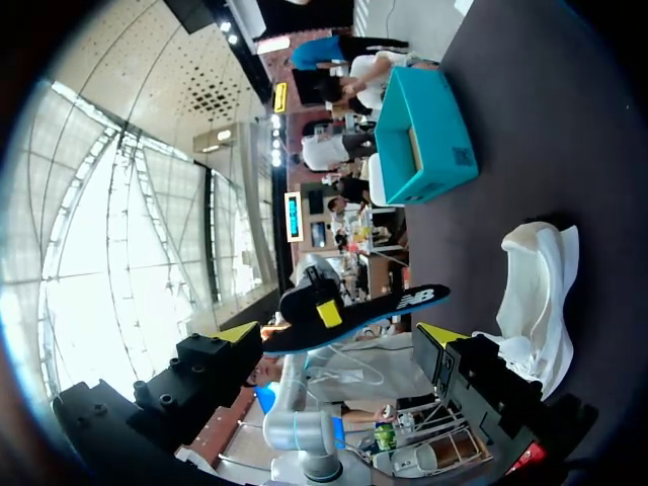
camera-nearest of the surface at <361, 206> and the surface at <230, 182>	surface at <361, 206>
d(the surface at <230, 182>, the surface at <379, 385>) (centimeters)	680
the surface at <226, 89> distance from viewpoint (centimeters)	410
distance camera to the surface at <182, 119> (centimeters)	406
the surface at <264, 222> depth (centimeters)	710
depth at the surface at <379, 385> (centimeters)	86
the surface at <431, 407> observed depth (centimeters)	166
